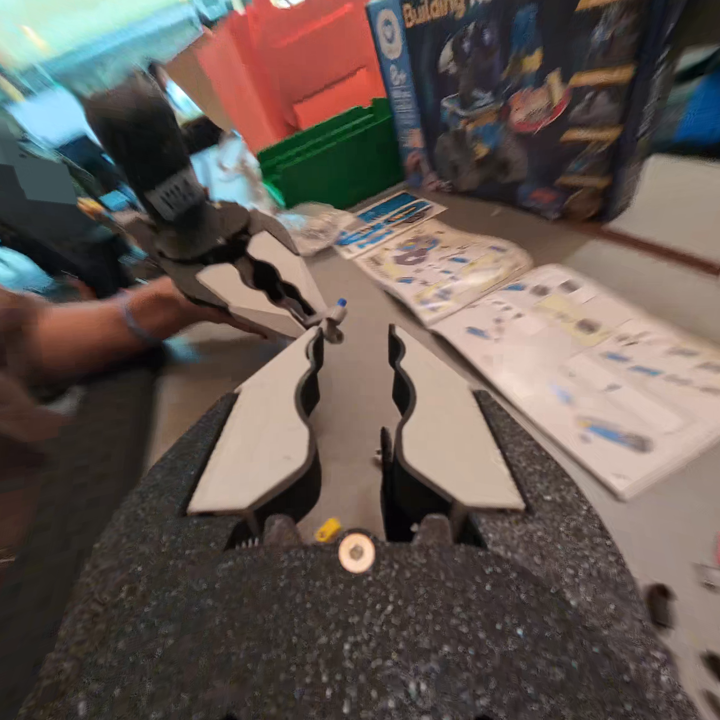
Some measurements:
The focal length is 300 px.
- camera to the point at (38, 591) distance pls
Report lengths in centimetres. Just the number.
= 20.8
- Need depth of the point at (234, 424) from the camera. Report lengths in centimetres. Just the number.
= 8.2
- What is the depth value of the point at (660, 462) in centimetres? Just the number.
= 16.9
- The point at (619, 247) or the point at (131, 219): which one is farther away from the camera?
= point at (131, 219)
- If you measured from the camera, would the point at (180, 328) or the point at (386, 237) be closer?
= point at (180, 328)
